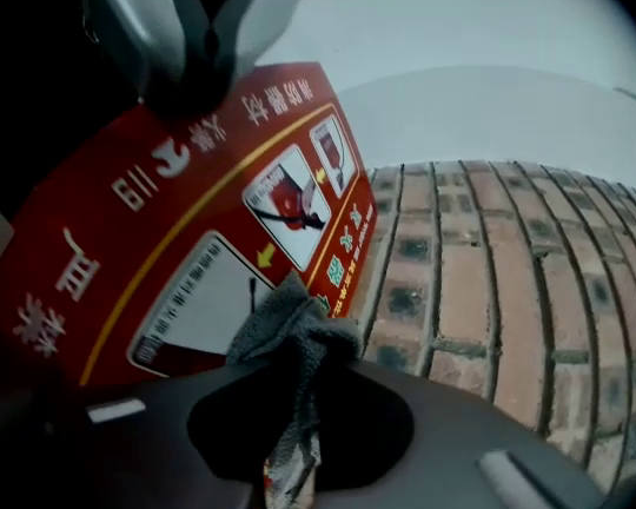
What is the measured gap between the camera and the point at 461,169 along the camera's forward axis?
0.268 m

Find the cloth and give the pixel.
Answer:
(286, 329)

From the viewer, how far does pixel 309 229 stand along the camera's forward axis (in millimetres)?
121

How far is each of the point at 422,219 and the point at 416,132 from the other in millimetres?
209

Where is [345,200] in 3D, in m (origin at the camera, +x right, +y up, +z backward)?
(0.027, 0.052, -0.168)

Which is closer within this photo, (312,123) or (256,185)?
(256,185)

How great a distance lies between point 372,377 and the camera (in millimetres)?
64

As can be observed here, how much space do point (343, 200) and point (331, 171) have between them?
0.030m

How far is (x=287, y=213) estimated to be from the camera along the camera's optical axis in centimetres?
10.4

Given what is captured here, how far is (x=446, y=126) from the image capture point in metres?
0.259

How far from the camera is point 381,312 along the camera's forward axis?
170 mm

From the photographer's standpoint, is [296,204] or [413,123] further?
[413,123]

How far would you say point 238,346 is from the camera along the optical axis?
9.2 centimetres

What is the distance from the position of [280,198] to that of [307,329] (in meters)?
0.077

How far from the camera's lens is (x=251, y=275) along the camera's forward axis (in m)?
0.083

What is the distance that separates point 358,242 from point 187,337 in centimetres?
16.6

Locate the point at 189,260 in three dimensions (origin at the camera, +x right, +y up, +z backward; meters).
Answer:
(-0.049, -0.002, -0.058)

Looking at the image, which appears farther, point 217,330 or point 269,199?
point 269,199
